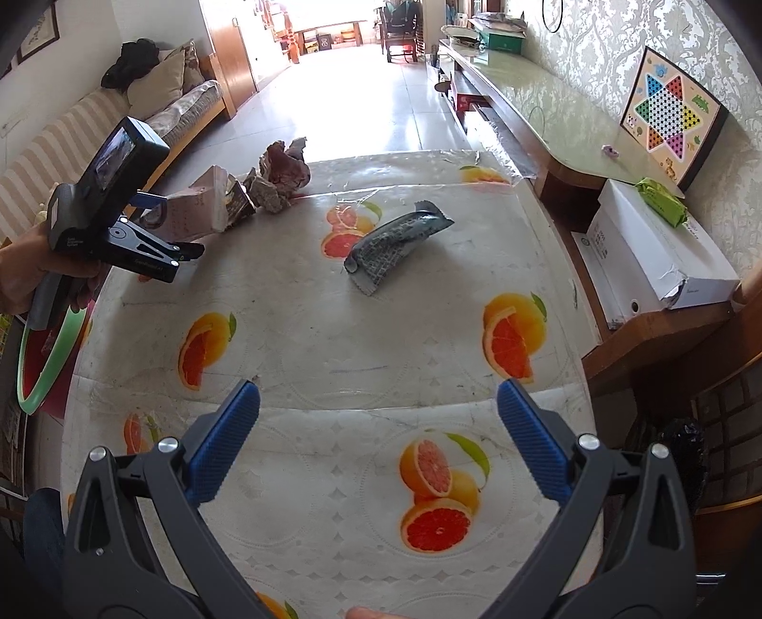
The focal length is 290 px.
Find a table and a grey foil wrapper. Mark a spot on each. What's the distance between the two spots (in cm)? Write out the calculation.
Table: at (333, 333), depth: about 20.7 cm
Grey foil wrapper: at (395, 237), depth: about 22.2 cm
Gap in the image plane: about 8.5 cm
Depth gap = 22.2 - 20.7 = 1.5 cm
Total distance = sqrt(gap in the image plane^2 + depth gap^2) = sqrt(8.5^2 + 1.5^2) = 8.6 cm
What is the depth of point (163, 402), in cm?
18.3
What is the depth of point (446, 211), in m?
0.264
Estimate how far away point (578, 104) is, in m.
0.578
